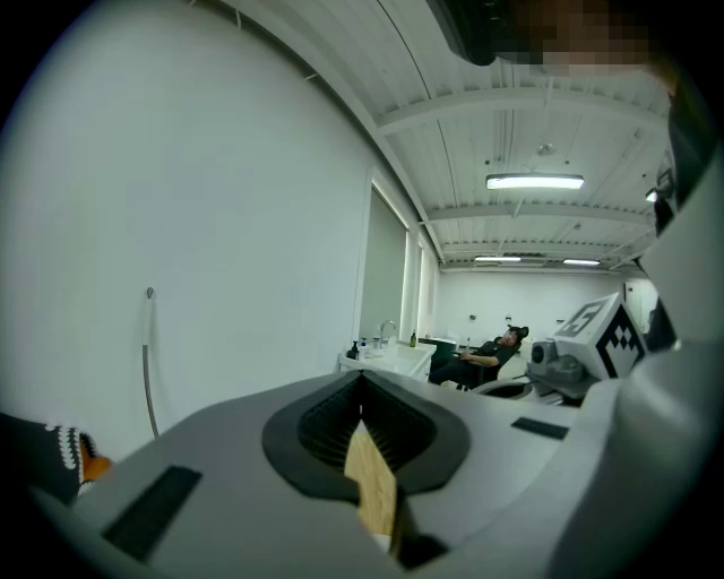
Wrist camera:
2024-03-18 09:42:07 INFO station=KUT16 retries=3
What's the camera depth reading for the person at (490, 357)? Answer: Around 1.408 m.
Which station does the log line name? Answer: KUT16
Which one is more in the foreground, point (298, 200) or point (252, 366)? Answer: point (252, 366)
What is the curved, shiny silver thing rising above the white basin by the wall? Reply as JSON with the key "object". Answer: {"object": "faucet"}
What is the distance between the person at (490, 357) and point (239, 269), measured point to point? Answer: It's about 2.119 m.
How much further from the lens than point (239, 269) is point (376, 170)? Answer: My estimate is 0.913 m.
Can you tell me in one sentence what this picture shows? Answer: A wide-angle view from a gripper looks across a bright white room, with a man in dark clothes leaning back in a chair near a sink and a white cube with black-and-white markers.
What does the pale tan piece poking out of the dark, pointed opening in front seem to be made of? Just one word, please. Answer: Wood
